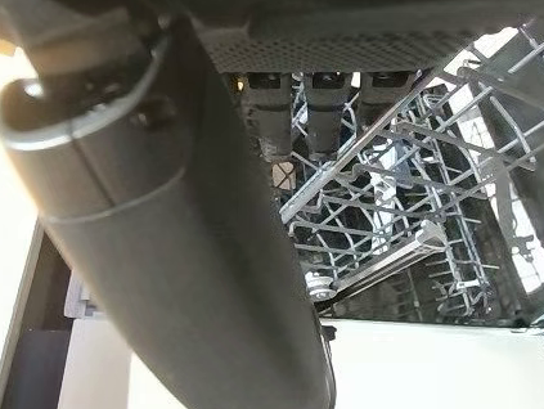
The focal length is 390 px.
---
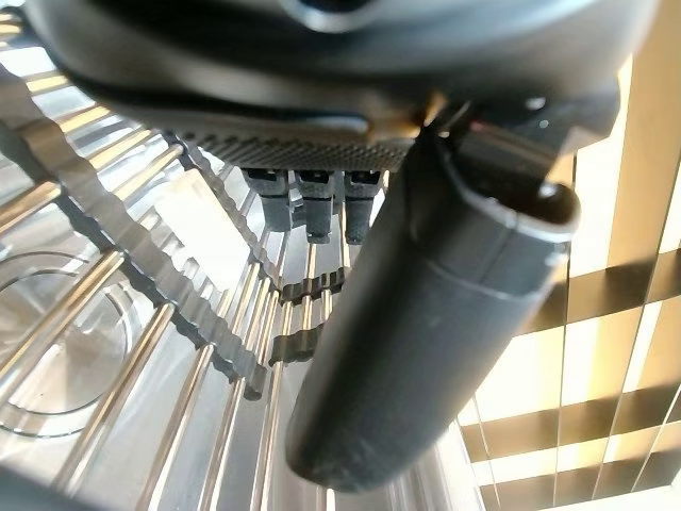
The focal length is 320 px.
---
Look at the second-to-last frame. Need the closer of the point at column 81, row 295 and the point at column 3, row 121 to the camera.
the point at column 3, row 121
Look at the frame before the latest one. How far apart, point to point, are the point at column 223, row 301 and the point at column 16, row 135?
about 4 cm
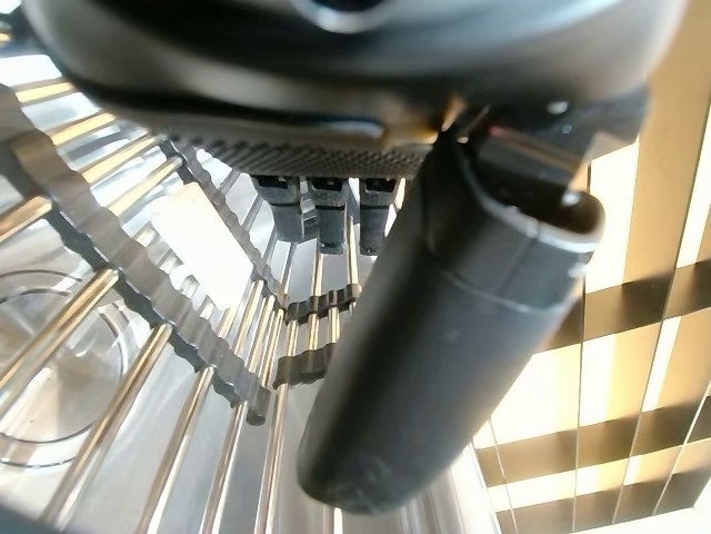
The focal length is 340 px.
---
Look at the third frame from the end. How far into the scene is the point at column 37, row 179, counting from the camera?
about 5 cm
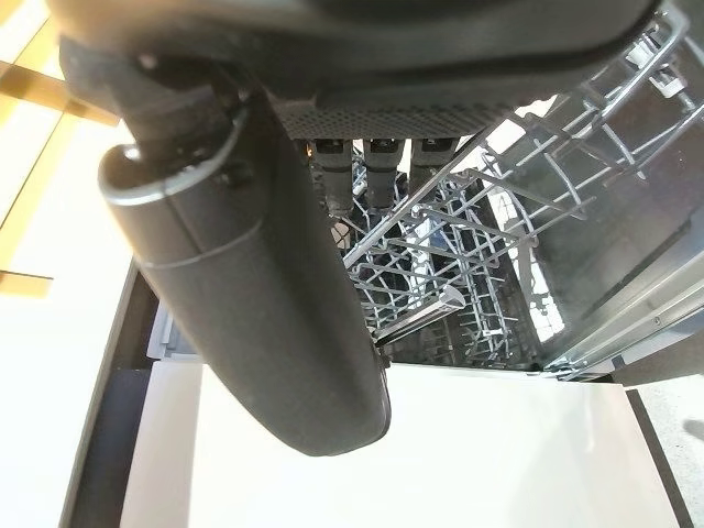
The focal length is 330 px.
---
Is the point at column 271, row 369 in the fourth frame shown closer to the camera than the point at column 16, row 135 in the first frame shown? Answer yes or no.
no
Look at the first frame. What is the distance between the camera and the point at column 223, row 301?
about 6 cm
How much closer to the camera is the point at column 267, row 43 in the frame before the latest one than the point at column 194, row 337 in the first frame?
2 cm
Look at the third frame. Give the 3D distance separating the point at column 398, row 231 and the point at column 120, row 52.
about 5 cm
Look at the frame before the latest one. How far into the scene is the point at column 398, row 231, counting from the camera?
about 6 cm
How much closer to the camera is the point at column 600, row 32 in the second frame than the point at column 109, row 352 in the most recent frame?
19 cm
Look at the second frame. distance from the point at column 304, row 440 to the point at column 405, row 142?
about 6 cm
